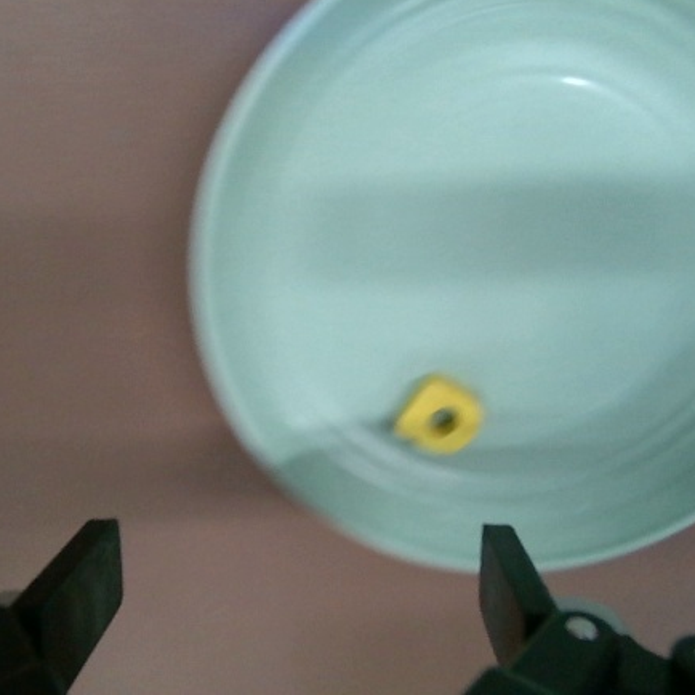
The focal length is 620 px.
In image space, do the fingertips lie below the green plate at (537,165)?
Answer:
Yes.
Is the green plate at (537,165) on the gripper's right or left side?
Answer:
Right, that's it.
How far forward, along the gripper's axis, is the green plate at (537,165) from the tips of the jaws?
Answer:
Around 1.3 inches to go.
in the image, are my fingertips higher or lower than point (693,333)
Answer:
The fingertips are lower in the image.
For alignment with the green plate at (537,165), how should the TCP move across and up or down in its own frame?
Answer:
Move the gripper 2.7 inches to the right and 4.0 inches up.
